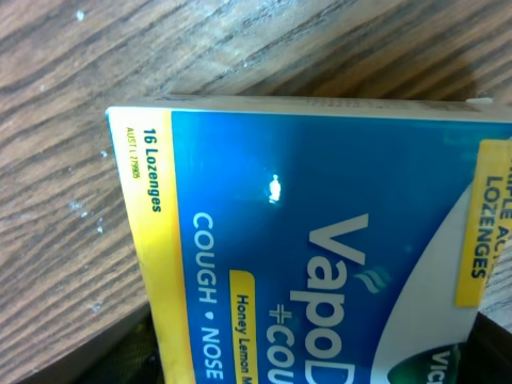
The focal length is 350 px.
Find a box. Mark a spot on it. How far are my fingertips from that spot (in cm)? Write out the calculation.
Where the fingertips would meet: at (303, 317), depth ≈ 9.5 cm
Box: at (318, 213), depth ≈ 6.1 cm
Ahead = object depth - fingertip depth = 6.1 - 9.5 = -3.4 cm
Right of the fingertips ≈ 0.3 cm
Down from the fingertips ≈ -3.1 cm
Distance = sqrt(ahead^2 + right^2 + down^2) = sqrt((-3.4)^2 + 0.3^2 + (-3.1)^2) = 4.6 cm
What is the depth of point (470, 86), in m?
0.085
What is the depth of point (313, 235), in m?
0.063
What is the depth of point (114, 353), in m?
0.067
